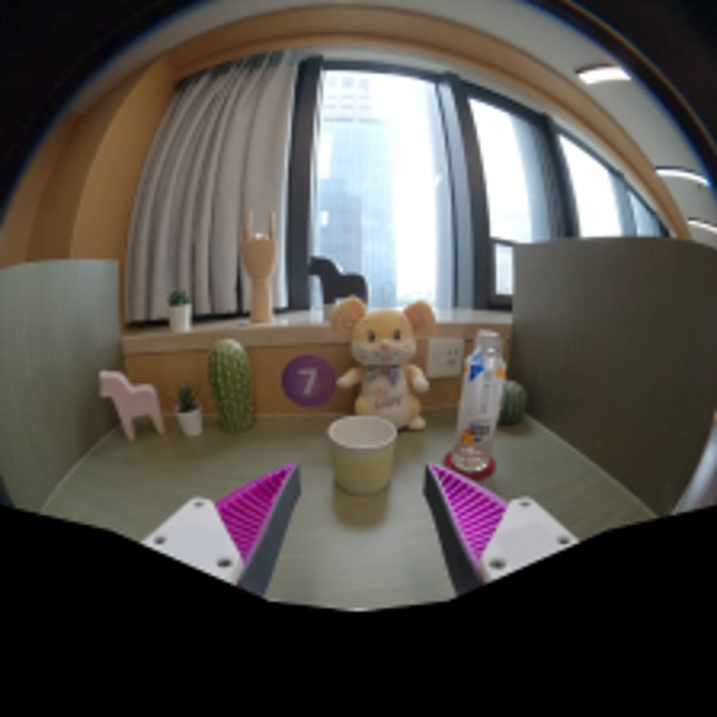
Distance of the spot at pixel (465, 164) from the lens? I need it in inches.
38.8
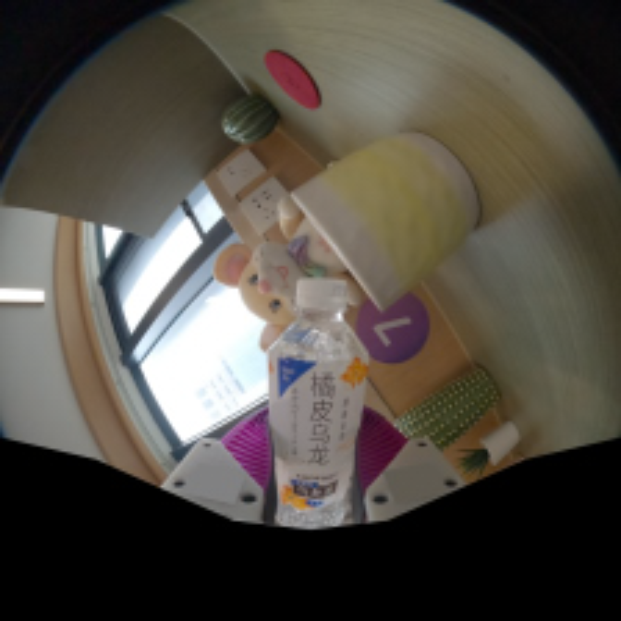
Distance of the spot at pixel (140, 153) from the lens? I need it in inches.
11.0
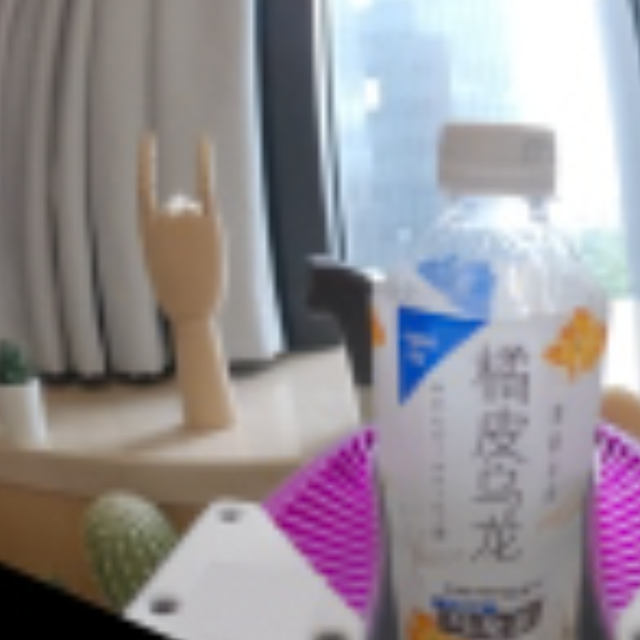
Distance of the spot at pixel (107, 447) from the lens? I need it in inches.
19.8
